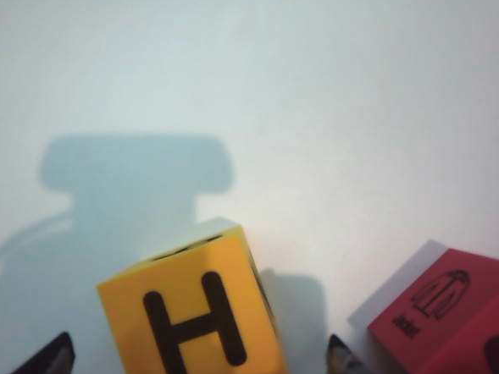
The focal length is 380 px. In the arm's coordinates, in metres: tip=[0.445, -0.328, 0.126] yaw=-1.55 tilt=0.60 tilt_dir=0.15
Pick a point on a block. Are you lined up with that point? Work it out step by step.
Block: pixel (440, 328)
Where the gripper would land, going straight down: (213, 321)
Offset right in the image: about 0.075 m
Offset up in the image: about -0.003 m
Image right, in the arm's axes = (cos(yaw), sin(yaw)) = (cos(-1.55), sin(-1.55)) = (0.021, -1.000)
Image up, in the arm's axes = (-sin(yaw), cos(yaw)) = (1.000, 0.021)
Move = offset right * image right + offset up * image up = 0.075 * (0.021, -1.000) + (-0.003) * (1.000, 0.021) = (-0.001, -0.075) m
New position = tip + move = (0.445, -0.328) + (-0.001, -0.075) = (0.444, -0.403) m
Distance to move = sqrt((-0.001)^2 + (-0.075)^2) = 0.075 m
Lined up (within 0.02 m)? 0.075 >= 0.02, so no
